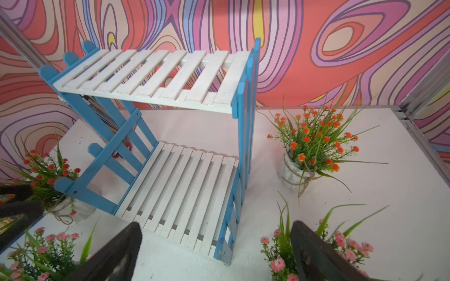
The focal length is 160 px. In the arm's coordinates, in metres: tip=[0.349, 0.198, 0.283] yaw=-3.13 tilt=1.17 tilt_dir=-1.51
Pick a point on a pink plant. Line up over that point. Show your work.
Pink plant: pixel (277, 264)
Spot straight below the gripper: (235, 267)
Offset right in the picture ≈ 0.052 m
Offset up in the picture ≈ -0.008 m
Picture right, in the arm's axes = (cos(yaw), sin(yaw)) = (cos(-3.13), sin(-3.13)) = (-1.000, -0.012)
Picture up, in the arm's axes = (-sin(yaw), cos(yaw)) = (0.012, -1.000)
Move = offset right · picture right + offset up · picture up = 0.052 · (-1.000, -0.012) + (-0.008) · (0.012, -1.000) = (-0.052, 0.007) m
Target = tip + move = (0.349, 0.198) + (-0.052, 0.007) = (0.297, 0.205) m
Length of the move = √((-0.052)² + 0.007²) = 0.052 m
Lined up before the move (within 0.02 m)? 0.052 ≥ 0.02, so no
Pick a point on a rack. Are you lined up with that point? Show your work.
Rack: pixel (183, 196)
Spot straight below the gripper: (235, 267)
Offset right in the picture ≈ -0.116 m
Offset up in the picture ≈ 0.127 m
Picture right, in the arm's axes = (cos(yaw), sin(yaw)) = (cos(-3.13), sin(-3.13)) = (-1.000, -0.012)
Picture up, in the arm's axes = (-sin(yaw), cos(yaw)) = (0.012, -1.000)
Move = offset right · picture right + offset up · picture up = -0.116 · (-1.000, -0.012) + 0.127 · (0.012, -1.000) = (0.118, -0.126) m
Target = tip + move = (0.349, 0.198) + (0.118, -0.126) = (0.467, 0.072) m
Length of the move = √(0.118² + (-0.126)²) = 0.173 m
Lined up (within 0.02 m)? 0.173 ≥ 0.02, so no
